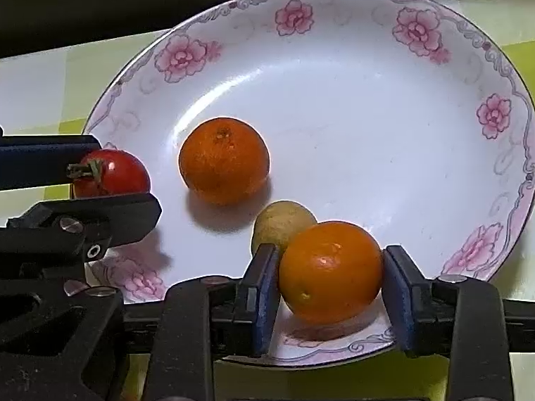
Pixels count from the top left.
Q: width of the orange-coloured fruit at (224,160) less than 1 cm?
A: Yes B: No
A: B: No
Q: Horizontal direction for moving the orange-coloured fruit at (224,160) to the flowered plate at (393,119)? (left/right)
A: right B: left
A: A: right
